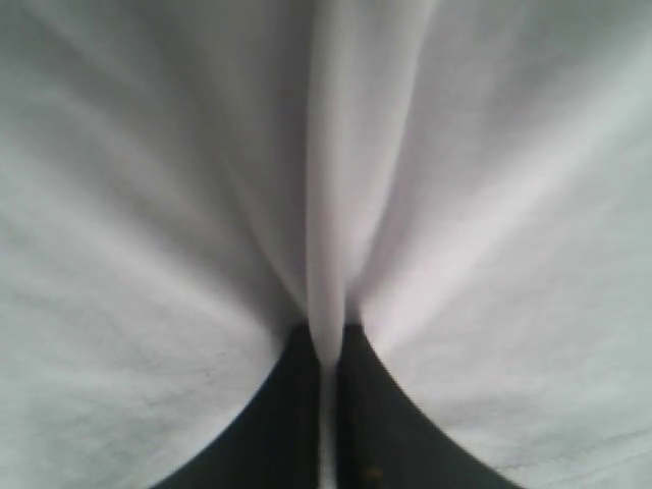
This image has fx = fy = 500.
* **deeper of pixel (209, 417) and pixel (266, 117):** Pixel (209, 417)
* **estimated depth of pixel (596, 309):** 11.9 centimetres
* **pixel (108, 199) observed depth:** 10.5 centimetres
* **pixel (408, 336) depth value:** 11.9 centimetres
